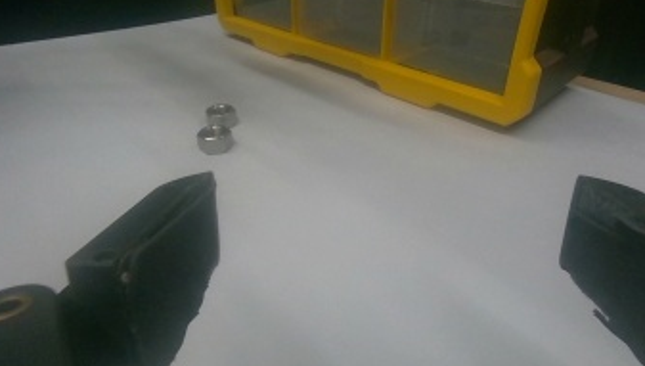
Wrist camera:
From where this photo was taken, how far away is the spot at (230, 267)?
202 mm
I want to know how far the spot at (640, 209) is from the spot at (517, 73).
234 mm
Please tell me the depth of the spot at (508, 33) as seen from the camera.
275 mm
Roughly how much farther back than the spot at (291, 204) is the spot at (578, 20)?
78 mm
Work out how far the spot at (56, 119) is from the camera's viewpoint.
340 mm
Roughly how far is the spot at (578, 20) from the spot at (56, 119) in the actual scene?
426 mm
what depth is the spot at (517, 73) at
274 mm
